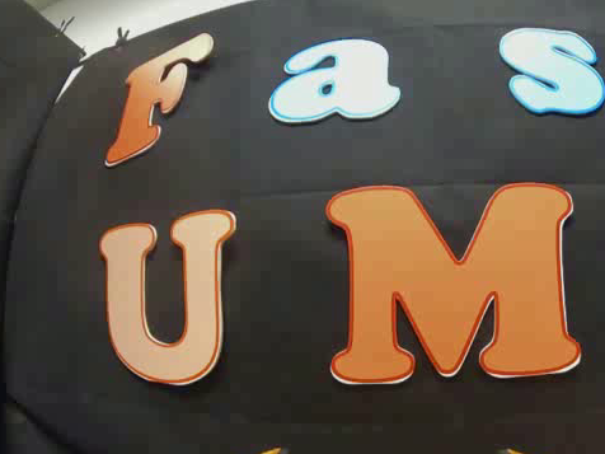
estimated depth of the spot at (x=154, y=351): 26.7 inches
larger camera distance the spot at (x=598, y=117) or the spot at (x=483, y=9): the spot at (x=483, y=9)
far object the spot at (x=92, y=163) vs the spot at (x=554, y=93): the spot at (x=92, y=163)
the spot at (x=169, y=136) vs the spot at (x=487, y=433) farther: the spot at (x=169, y=136)
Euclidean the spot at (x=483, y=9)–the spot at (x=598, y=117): 14.1 inches
